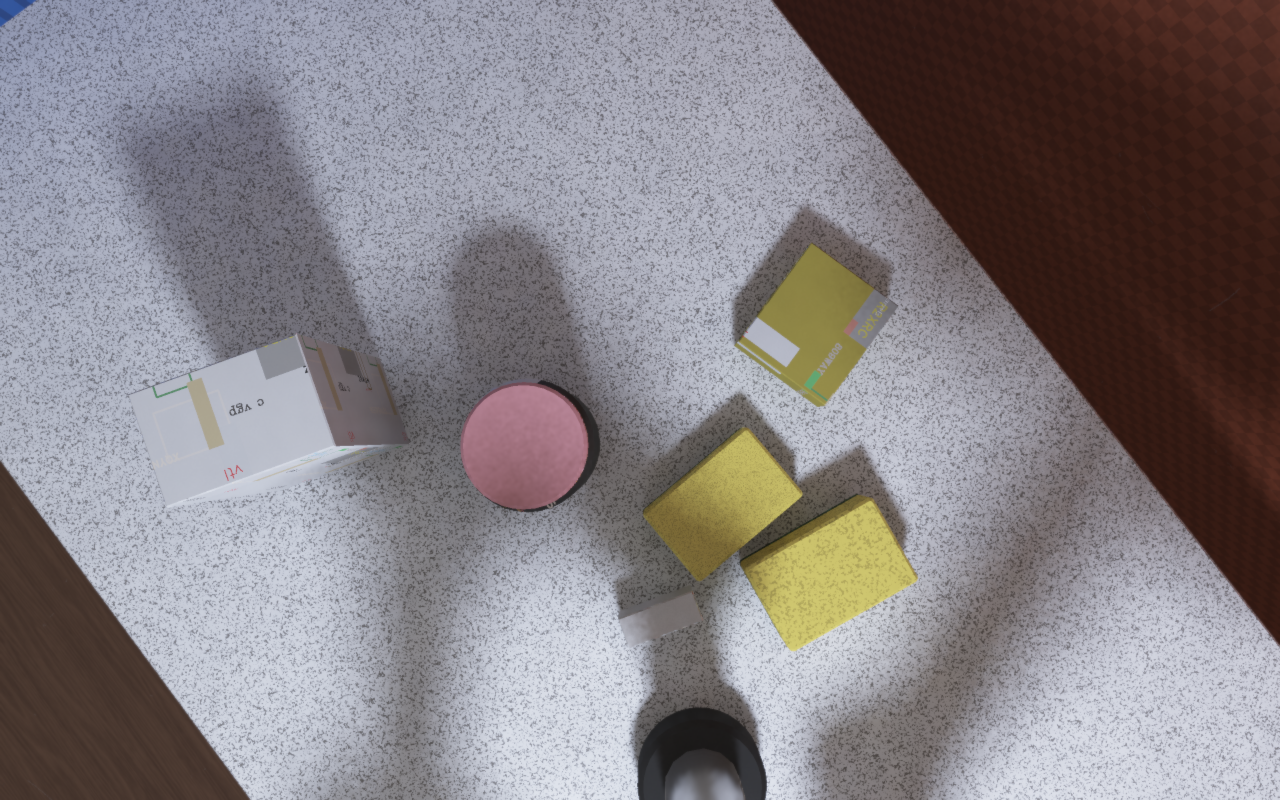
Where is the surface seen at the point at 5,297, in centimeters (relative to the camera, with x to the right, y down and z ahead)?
(-45.5, -7.3, 65.1)

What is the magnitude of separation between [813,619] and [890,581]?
0.187ft

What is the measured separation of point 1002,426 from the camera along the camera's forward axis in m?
0.647

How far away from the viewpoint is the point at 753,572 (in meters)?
0.604

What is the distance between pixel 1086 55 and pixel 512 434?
500 millimetres

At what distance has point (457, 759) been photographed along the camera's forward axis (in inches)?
25.13

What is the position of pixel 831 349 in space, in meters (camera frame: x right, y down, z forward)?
(0.131, -0.034, 0.619)

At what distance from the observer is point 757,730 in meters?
0.639

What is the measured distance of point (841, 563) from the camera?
1.983 ft

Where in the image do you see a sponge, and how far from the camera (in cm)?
(722, 503), 61.7 cm

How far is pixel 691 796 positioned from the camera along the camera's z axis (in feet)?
1.743

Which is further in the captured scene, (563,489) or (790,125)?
(790,125)

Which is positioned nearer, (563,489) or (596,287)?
(563,489)

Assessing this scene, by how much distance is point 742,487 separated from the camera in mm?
617

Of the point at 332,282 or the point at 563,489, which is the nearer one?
the point at 563,489

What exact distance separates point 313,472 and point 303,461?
0.314 feet

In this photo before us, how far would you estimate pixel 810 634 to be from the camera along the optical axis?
1.977ft

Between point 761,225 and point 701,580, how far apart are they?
255 millimetres
